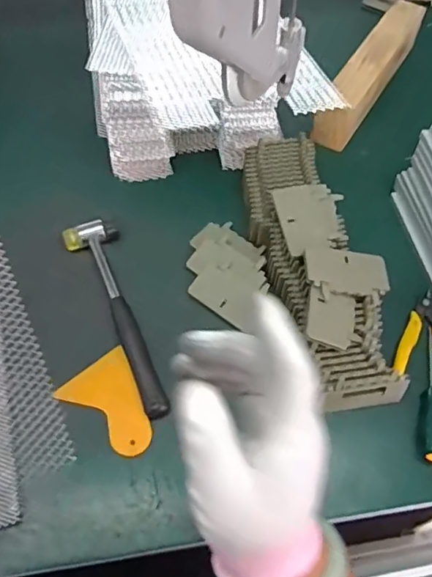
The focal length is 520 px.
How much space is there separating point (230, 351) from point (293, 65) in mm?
180

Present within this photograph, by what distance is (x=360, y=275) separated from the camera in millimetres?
508

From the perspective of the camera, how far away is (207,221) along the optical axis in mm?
619

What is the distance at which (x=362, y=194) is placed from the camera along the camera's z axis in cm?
65.8

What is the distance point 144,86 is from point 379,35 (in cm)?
38.4

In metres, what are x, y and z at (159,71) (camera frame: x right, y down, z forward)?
(-0.057, -0.220, 0.528)

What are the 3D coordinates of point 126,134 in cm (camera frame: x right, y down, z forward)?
(-10.3, -17.7, 59.9)

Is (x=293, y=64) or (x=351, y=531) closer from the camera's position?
(x=293, y=64)

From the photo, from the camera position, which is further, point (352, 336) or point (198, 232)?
point (198, 232)

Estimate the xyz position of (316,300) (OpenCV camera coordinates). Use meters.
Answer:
(0.095, 0.012, 0.488)

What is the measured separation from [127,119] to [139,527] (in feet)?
1.38

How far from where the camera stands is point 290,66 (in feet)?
1.03

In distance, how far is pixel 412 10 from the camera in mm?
745

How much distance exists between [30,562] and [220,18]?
0.43 meters

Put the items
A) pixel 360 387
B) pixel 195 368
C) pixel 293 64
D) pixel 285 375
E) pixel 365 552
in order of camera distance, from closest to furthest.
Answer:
pixel 285 375
pixel 195 368
pixel 293 64
pixel 360 387
pixel 365 552

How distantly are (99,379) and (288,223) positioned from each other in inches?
9.78

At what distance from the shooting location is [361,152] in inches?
27.33

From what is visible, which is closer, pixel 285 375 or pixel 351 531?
pixel 285 375

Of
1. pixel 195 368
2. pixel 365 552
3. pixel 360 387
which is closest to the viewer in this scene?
pixel 195 368

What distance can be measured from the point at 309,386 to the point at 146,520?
274 millimetres

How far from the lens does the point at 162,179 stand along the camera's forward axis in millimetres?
655

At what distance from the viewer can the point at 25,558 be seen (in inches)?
16.89

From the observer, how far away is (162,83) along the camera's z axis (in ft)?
1.71
